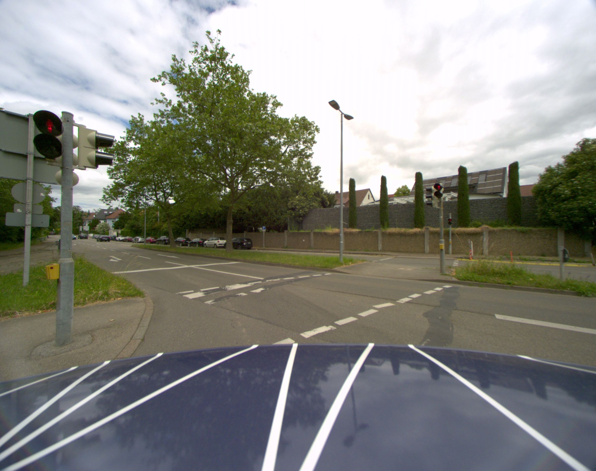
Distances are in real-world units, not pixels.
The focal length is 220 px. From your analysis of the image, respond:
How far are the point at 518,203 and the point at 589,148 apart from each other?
4.98m

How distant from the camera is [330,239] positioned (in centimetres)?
2578

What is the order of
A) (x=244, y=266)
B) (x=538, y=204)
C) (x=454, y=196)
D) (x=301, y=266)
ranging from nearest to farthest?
(x=301, y=266)
(x=244, y=266)
(x=538, y=204)
(x=454, y=196)

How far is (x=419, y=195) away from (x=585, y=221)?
10.4 metres

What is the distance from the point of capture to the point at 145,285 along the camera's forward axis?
24.5 feet

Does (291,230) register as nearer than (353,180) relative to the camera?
No

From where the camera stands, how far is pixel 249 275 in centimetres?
957

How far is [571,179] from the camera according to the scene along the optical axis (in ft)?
50.1

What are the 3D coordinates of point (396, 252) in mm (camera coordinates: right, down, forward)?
(9393, 1624, 21559)

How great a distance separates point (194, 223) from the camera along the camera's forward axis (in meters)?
41.8

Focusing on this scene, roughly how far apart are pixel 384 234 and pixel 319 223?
383 inches

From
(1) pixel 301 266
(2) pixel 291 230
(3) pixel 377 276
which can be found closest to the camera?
(3) pixel 377 276

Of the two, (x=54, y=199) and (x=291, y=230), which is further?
(x=291, y=230)

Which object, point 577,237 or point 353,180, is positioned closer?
point 577,237

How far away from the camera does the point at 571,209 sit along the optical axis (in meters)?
14.9

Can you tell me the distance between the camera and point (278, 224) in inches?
1201

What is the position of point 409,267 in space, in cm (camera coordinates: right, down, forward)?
(597, 169, 1212)

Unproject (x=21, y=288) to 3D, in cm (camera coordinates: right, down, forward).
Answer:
(-719, 138, 579)

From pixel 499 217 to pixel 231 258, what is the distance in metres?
23.0

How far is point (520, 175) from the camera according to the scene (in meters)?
18.3

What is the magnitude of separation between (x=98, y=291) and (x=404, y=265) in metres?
13.2

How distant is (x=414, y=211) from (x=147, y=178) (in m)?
27.4

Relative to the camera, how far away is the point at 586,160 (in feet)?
48.1
